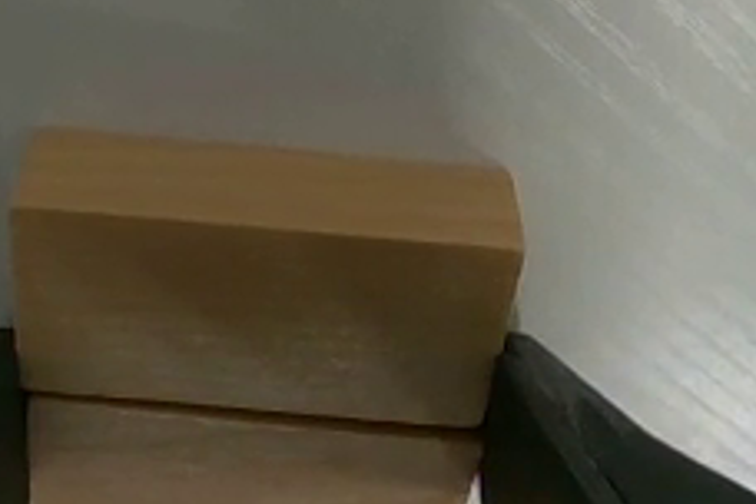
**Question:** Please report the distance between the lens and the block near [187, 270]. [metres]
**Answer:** 0.130 m

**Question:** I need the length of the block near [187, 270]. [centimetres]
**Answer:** 5.0 cm

